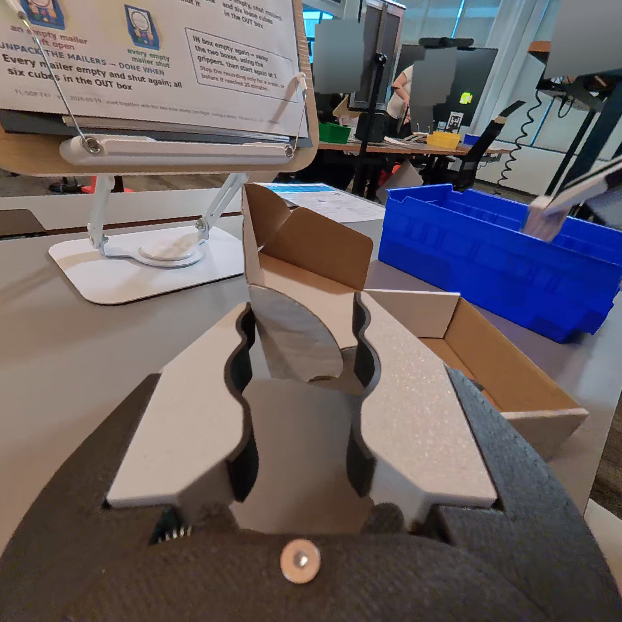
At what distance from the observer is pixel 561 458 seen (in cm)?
24.4

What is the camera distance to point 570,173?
4.881 ft

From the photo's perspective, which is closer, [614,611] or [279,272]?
[614,611]

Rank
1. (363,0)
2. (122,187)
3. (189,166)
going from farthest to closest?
(122,187), (363,0), (189,166)

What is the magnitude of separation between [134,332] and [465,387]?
284mm

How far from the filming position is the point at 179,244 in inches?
17.27

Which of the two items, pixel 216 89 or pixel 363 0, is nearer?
pixel 216 89

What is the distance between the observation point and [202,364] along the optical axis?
3.72 inches

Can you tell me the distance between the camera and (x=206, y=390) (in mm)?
85

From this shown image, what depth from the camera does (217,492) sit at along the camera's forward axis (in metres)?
0.06

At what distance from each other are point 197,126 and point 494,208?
49.0 centimetres

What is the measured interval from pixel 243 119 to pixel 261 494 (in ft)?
1.08

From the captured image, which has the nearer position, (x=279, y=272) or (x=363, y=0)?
(x=279, y=272)

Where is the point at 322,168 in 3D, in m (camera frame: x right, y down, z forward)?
(0.090, -1.196, 2.925)

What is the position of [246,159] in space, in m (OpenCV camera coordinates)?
(-0.064, -0.147, 0.339)

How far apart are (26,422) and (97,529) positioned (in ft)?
0.68

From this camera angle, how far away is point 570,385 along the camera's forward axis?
323 mm

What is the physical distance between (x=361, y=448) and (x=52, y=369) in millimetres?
265

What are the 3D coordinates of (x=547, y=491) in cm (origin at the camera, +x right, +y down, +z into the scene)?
(4.6, 3.5, 6.2)

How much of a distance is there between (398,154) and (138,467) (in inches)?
136.23

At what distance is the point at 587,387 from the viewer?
0.33 m

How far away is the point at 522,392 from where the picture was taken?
0.26 m

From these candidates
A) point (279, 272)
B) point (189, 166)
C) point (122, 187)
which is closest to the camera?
point (279, 272)
